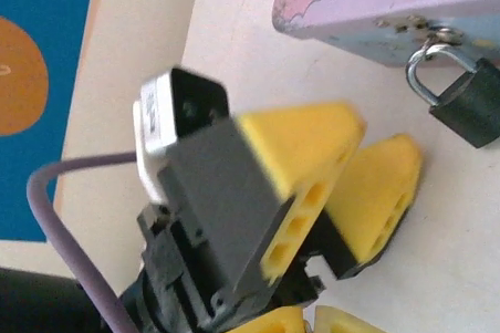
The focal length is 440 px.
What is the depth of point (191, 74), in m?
0.223
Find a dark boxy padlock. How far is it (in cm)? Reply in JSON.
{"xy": [483, 103], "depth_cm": 17.4}
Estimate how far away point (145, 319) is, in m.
0.196
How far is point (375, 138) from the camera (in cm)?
25.7
